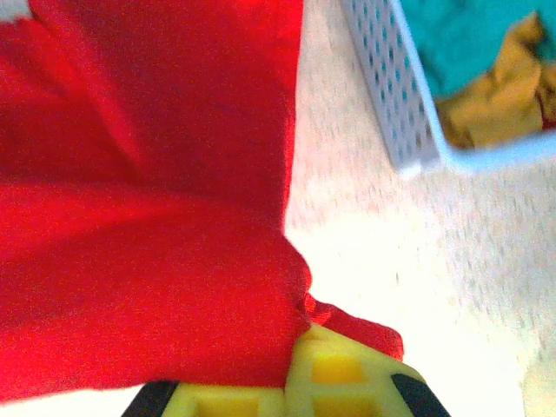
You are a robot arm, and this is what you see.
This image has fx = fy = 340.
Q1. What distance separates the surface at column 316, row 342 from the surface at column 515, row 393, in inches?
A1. Approximately 10.4 inches

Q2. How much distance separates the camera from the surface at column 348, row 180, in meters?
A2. Approximately 0.263 meters

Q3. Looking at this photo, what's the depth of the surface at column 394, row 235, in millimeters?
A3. Approximately 260 millimeters

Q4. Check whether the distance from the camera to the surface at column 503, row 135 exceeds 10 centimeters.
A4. Yes

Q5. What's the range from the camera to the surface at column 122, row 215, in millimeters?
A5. Approximately 153 millimeters

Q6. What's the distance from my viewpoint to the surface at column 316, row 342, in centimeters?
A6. Approximately 7.6 centimeters

